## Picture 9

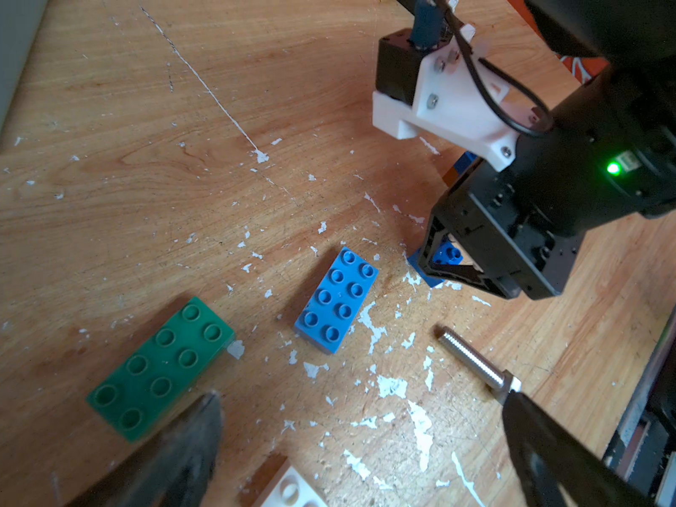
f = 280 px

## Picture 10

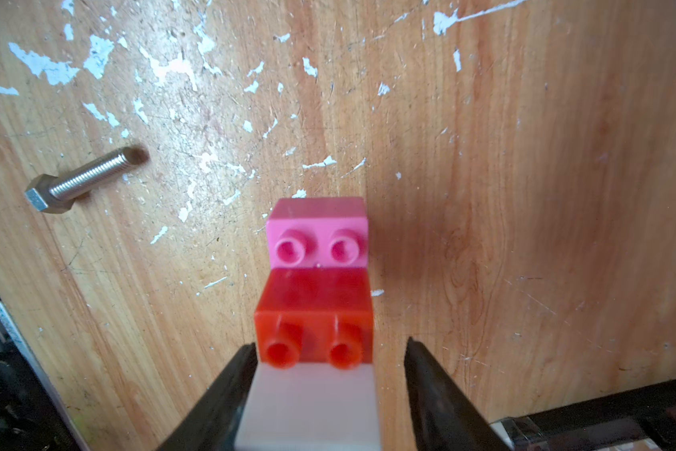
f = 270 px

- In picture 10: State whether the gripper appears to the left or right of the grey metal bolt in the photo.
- Right
